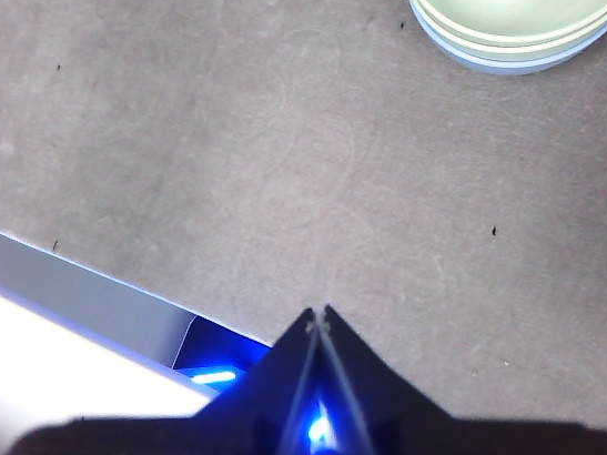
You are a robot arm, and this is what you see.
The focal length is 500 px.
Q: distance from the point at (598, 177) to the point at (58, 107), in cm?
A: 42.9 cm.
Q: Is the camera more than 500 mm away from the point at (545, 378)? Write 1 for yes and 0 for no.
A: 0
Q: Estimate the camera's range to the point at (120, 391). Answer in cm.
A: 38.7 cm.
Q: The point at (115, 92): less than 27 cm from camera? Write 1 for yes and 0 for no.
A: 0
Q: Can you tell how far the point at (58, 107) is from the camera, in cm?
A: 44.4 cm.
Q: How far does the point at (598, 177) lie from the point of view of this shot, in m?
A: 0.319 m.
